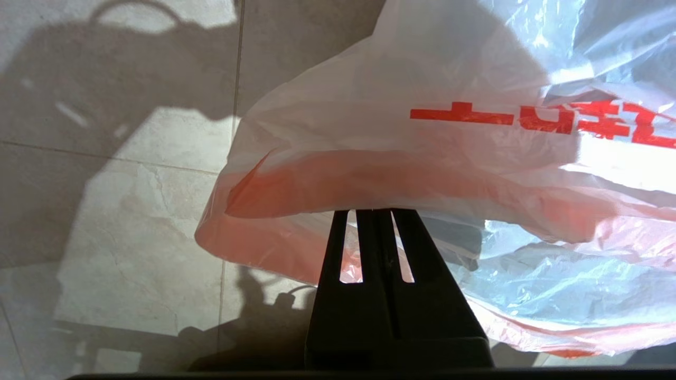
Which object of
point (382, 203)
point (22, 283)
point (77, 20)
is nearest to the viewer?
point (382, 203)

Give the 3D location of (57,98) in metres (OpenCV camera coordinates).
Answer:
(-0.301, -0.103, 0.368)

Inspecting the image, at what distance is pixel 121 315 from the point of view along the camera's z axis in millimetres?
517

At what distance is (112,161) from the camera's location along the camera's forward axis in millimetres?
403

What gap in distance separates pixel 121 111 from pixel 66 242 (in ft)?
0.688

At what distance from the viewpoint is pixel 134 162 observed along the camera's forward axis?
1.329 ft

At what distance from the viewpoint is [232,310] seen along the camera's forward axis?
0.526 meters

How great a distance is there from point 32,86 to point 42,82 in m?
0.012

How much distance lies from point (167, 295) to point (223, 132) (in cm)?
27.3

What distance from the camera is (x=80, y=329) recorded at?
52.5 cm

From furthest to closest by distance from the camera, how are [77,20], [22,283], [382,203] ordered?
[22,283] > [77,20] > [382,203]

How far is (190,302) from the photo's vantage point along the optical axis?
513mm

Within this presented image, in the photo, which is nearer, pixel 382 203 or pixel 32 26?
pixel 382 203

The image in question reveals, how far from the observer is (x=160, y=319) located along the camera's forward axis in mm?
525

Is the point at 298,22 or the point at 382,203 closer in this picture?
the point at 382,203

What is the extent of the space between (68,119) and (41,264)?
8.81 inches

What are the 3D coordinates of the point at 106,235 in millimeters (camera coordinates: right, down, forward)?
(-303, 54, 450)

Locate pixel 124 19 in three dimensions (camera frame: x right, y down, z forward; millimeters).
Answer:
(-209, -173, 336)

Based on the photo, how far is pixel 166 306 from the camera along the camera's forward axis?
1.687 feet

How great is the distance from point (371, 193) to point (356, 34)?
0.994 ft

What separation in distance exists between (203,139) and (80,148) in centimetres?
14.2

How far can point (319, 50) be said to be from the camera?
36.0 cm

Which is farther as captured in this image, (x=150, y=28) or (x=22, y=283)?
(x=22, y=283)
